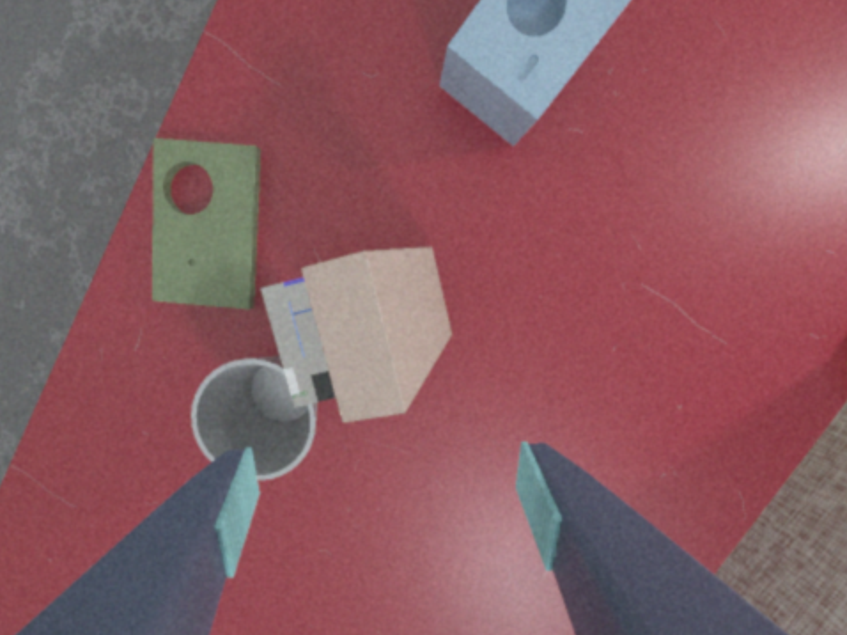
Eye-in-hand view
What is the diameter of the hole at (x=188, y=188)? 38 millimeters.
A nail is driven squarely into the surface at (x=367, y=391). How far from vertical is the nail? 12 degrees.
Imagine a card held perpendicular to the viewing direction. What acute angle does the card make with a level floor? 6 degrees.
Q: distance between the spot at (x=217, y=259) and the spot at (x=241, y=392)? 103 millimeters.
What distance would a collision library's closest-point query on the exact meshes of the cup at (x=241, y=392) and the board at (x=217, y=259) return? 39 millimeters.
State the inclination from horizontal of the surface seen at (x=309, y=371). 0 degrees.
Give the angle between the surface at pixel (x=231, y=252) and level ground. 0 degrees.
